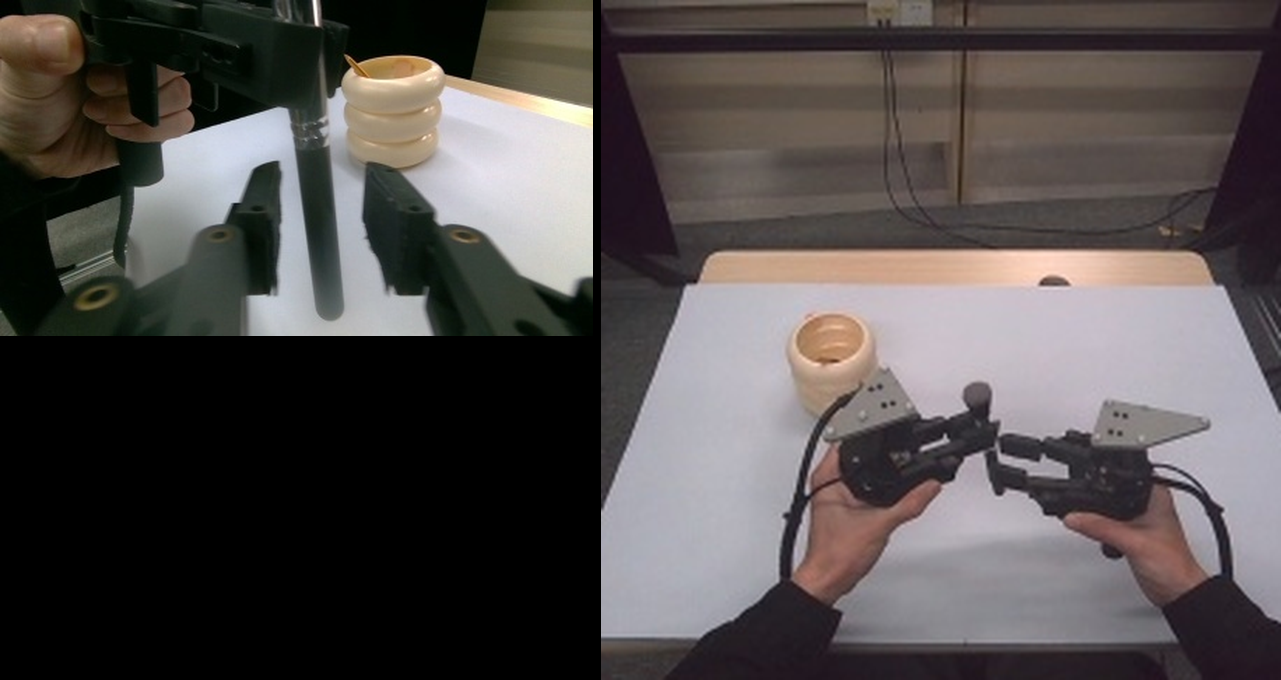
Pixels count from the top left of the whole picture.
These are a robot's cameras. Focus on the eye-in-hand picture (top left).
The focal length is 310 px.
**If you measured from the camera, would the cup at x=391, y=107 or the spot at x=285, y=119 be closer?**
The cup at x=391, y=107

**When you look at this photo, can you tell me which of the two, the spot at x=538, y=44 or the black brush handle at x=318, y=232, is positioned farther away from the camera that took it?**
The spot at x=538, y=44

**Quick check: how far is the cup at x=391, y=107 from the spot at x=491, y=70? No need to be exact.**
Approx. 1481 millimetres

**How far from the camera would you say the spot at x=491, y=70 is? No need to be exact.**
Approx. 1437 millimetres

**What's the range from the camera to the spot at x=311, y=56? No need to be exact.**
Approx. 87 millimetres

